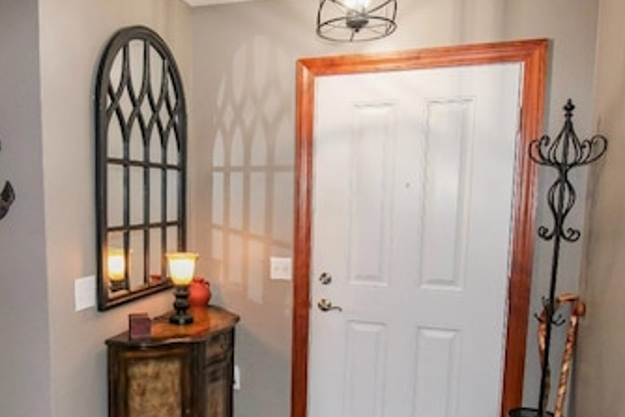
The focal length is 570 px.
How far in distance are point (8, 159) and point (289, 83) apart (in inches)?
60.4

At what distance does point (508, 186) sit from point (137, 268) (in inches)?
70.8

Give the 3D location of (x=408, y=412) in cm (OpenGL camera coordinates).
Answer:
(49, -107, -300)

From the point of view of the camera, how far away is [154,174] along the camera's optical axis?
2.82 m

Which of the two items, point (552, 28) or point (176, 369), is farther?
point (552, 28)

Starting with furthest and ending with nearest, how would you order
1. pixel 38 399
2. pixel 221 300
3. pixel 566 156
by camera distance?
pixel 221 300
pixel 566 156
pixel 38 399

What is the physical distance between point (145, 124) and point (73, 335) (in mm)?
1077

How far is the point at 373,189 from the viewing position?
304 cm

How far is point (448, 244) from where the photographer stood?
2.96 meters

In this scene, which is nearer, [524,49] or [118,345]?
[118,345]

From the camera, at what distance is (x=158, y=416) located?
2.34 meters

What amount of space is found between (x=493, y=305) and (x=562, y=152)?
0.76 meters

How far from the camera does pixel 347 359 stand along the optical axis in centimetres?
307

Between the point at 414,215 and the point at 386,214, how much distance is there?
0.14 meters

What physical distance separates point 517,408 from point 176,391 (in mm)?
1599

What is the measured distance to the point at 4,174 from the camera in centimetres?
206

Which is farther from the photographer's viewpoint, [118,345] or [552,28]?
[552,28]

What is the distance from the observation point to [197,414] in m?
2.41

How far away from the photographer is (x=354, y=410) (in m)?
3.06

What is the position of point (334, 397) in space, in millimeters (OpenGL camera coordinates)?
(111, -1031, -3088)

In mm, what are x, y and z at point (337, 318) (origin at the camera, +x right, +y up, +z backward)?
(125, -595, -3077)

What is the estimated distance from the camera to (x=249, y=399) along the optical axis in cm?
317

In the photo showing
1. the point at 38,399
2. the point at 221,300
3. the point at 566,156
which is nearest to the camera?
the point at 38,399
